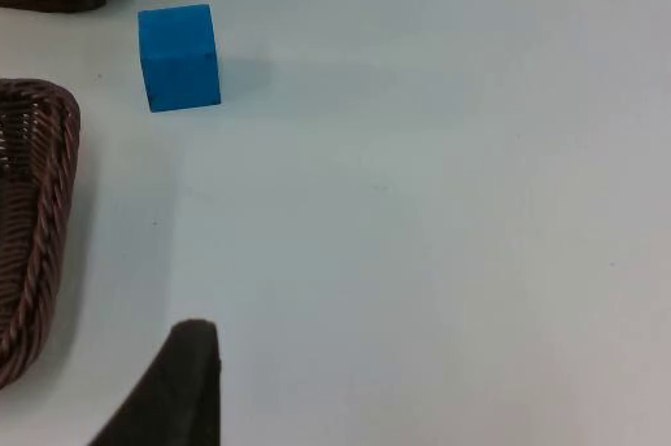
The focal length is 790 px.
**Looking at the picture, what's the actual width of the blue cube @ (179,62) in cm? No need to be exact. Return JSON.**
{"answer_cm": 5}

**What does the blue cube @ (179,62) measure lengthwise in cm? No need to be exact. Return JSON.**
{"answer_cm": 7}

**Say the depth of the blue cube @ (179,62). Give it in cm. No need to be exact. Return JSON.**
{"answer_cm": 50}

